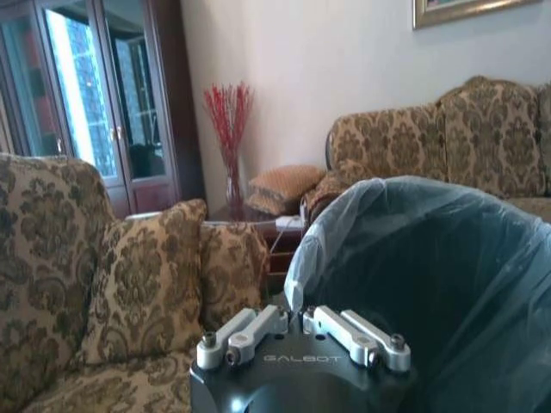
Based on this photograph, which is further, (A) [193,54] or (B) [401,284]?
(A) [193,54]

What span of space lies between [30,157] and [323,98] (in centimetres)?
186.9

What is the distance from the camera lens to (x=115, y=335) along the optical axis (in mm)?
907

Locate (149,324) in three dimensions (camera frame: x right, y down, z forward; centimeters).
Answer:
(-41.6, 28.4, 89.9)

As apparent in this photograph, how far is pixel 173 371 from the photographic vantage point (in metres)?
0.808

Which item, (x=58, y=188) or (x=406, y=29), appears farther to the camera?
(x=406, y=29)

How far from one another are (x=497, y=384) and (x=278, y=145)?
88.17 inches

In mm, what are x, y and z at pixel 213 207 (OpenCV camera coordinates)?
(-582, -2, 2540)

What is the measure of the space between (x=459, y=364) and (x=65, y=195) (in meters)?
1.250

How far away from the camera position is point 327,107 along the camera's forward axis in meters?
2.277

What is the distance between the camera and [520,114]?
5.785 ft

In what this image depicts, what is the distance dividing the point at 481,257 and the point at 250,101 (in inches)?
90.98

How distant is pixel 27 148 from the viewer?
8.085 feet

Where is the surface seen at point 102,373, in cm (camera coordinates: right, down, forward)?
(-53.8, 38.2, 84.8)

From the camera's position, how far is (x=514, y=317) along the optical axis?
8.84 inches

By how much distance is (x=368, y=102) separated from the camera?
87.07 inches

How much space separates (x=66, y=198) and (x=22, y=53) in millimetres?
2108

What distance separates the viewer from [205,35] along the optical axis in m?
2.394

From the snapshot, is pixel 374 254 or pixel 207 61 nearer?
pixel 374 254

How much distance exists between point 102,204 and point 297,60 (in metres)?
1.677

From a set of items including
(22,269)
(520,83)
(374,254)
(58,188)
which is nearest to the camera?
(374,254)

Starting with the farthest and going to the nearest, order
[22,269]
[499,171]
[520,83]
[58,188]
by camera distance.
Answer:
[520,83], [499,171], [58,188], [22,269]

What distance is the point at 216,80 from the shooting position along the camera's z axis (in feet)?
7.987
